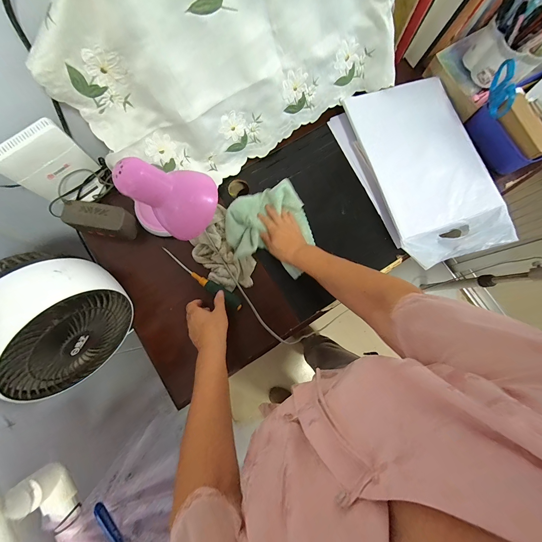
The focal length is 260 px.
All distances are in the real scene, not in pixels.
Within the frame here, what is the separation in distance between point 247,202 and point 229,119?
174 mm

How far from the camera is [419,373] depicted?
8.85 inches

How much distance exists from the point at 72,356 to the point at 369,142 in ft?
2.47

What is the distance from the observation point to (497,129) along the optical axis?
2.038 feet

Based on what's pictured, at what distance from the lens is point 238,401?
125.5cm

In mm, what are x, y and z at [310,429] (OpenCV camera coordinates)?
(39, 156, 257)

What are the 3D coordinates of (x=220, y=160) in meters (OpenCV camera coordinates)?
(-0.116, -0.254, 0.599)

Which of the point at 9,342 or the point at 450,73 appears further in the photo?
the point at 450,73

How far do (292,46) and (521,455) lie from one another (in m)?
0.68

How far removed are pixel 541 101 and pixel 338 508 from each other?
0.93 metres

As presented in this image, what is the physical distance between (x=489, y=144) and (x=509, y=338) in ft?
2.20

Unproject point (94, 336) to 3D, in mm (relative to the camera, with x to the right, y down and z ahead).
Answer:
(-331, 122, 489)

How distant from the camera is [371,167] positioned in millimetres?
625

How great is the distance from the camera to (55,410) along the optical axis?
1.815 feet

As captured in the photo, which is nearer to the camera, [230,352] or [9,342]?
[9,342]

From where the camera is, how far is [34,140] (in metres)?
0.47

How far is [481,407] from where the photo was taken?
0.17 meters

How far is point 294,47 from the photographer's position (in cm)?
52.6

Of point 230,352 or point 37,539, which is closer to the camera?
point 37,539

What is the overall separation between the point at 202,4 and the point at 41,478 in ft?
2.47

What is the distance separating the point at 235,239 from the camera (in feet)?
1.91

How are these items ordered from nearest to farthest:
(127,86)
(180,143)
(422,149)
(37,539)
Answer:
1. (37,539)
2. (127,86)
3. (180,143)
4. (422,149)

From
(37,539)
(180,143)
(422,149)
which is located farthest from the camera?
(422,149)
